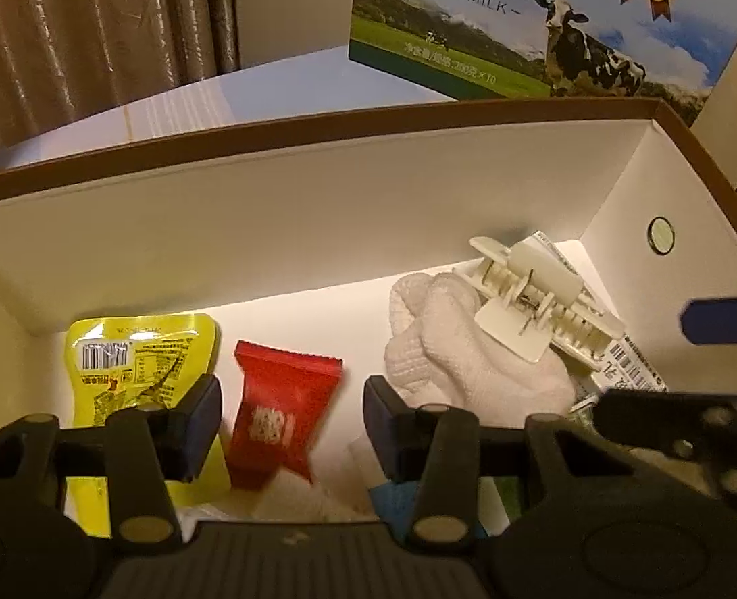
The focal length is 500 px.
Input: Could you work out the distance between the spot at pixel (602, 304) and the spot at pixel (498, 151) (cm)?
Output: 12.9cm.
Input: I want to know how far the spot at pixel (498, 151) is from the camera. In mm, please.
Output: 211mm.
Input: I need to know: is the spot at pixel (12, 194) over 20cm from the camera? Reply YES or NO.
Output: NO.
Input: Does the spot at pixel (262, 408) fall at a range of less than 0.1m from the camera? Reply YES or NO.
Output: NO.
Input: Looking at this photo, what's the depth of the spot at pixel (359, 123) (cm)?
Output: 17.7cm.
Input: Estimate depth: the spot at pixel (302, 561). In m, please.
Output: 0.056m.
